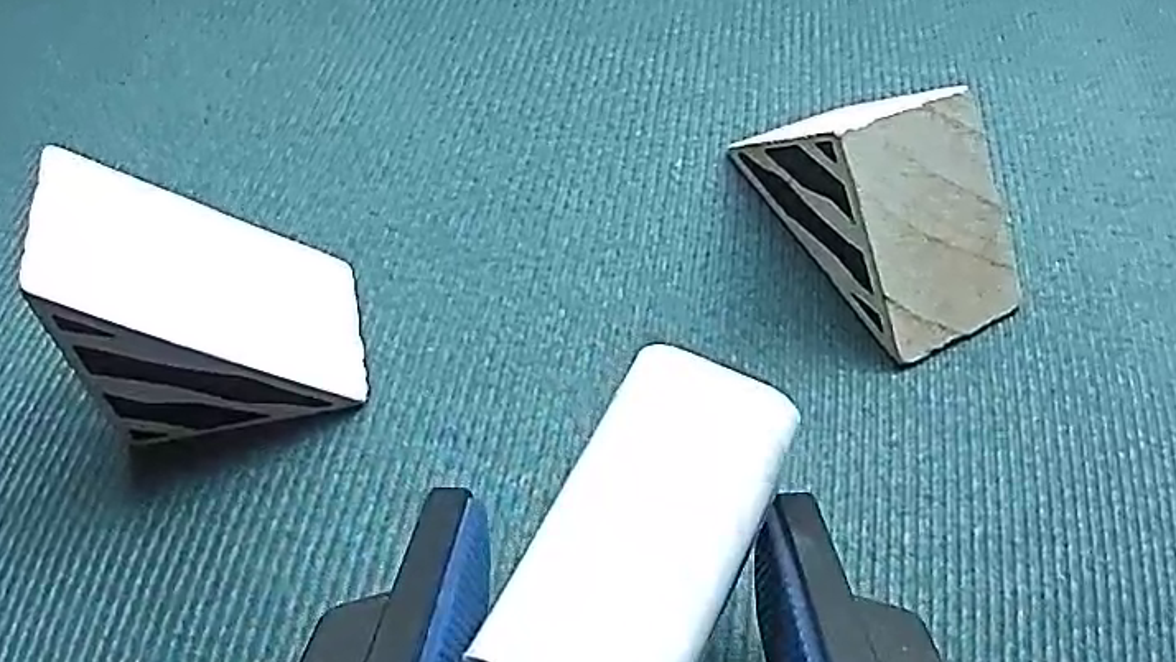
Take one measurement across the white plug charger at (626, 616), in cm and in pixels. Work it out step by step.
Physical size ≈ 2.0 cm
Edges: (509, 578), (707, 643)
Size in pixels = √((707 − 509)² + (643 − 578)²) = 208 px
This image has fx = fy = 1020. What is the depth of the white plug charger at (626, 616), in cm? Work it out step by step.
Distance = focal length × physical size / size in pixels = 1020 × 2.0 / 208 = 9.8 cm
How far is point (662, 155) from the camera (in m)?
0.199
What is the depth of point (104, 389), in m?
0.138
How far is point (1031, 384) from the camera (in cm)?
16.4
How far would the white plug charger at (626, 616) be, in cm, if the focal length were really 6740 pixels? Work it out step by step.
Distance = focal length × physical size / size in pixels = 6740 × 2.0 / 208 = 64.8 cm
